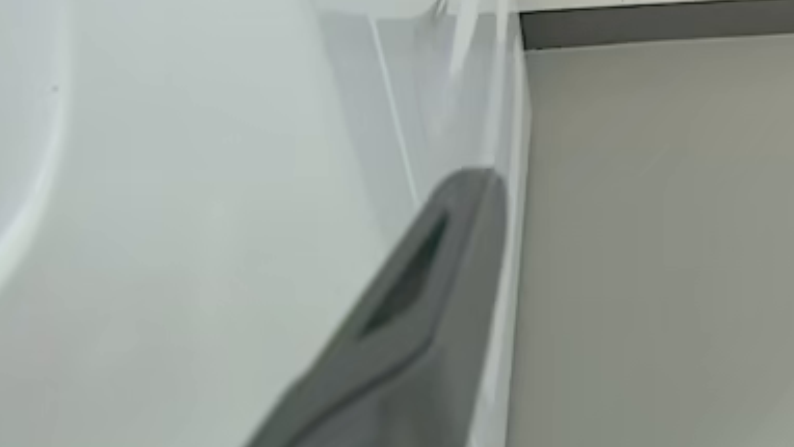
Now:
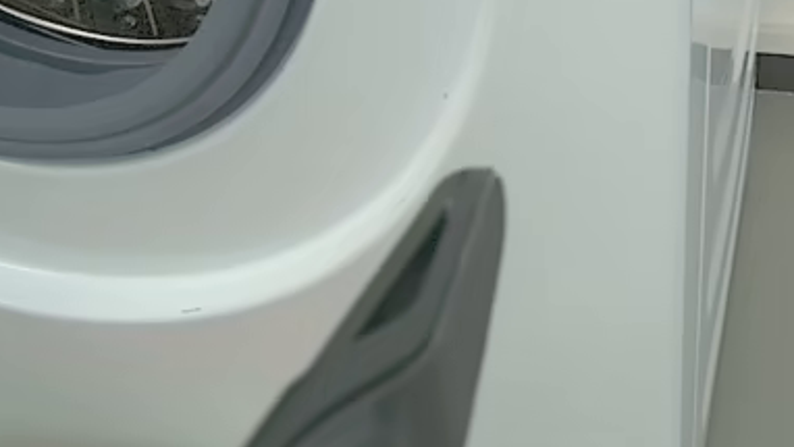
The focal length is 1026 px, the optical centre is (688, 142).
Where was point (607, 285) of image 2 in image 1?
[297, 274]
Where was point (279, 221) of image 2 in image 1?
out of view
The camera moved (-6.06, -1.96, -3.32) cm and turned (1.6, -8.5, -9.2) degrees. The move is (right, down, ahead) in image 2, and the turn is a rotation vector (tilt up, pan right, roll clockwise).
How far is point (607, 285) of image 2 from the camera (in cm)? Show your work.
Match in image 1: (297, 274)
Lens distortion: small
Without the rotation = (297, 274) rotated by (-1.6, 8.5, 9.2) degrees = (444, 247)
Disparity in x = 444 - 607 = -163 px
Pixels from centre = 444 - 688 = -244 px
Depth = (focal length * move right - pixels from centre * move ahead) / disparity = (1026 * (-6.06) - (-244) * (-3.32)) / (-163) = (-6217.56 - 810.08) / (-163) = -7027.64 / (-163) = 43.1 cm
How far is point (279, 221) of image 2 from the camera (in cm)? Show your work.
Match in image 1: out of view, so can't triangulate
Depth by eye: about 46.1 cm
